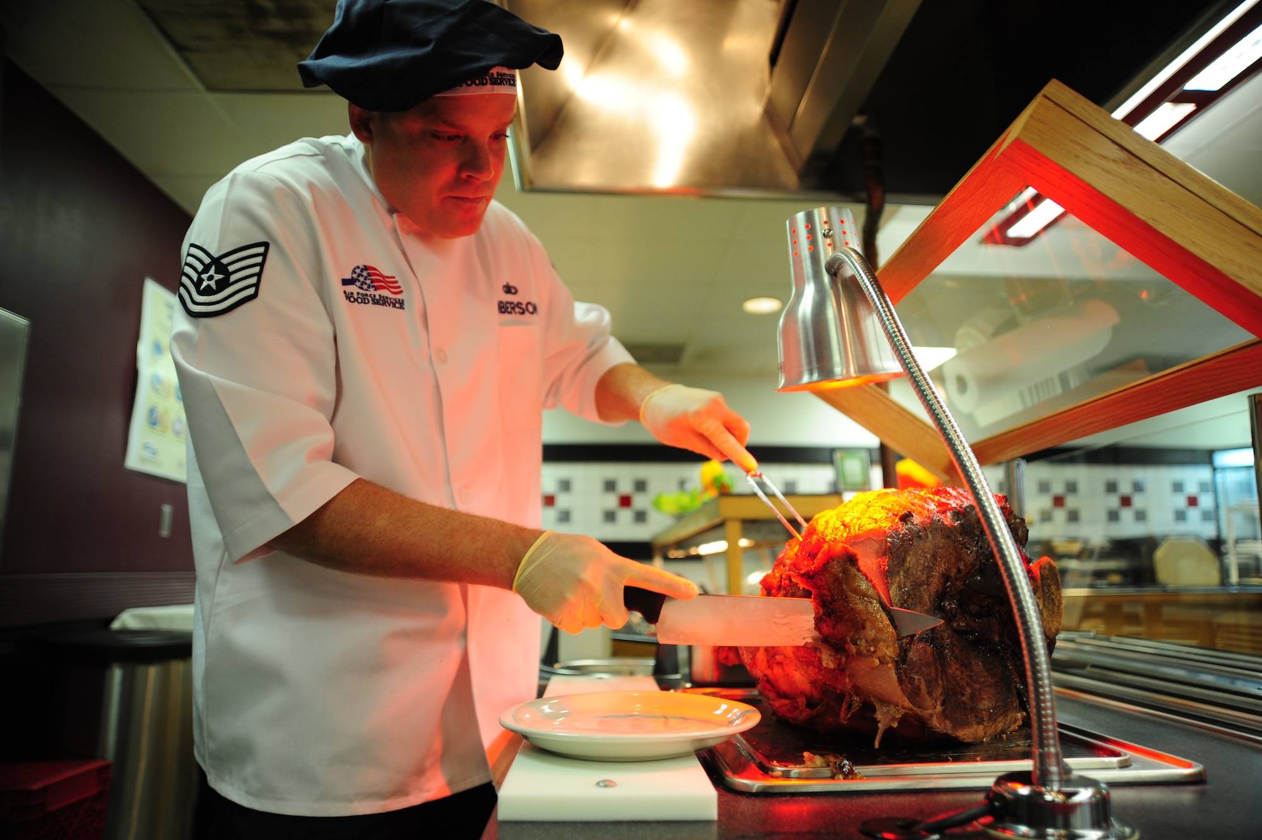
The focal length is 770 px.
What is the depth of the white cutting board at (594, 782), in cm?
79.2
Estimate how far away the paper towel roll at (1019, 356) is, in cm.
144.5
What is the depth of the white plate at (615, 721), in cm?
104.0
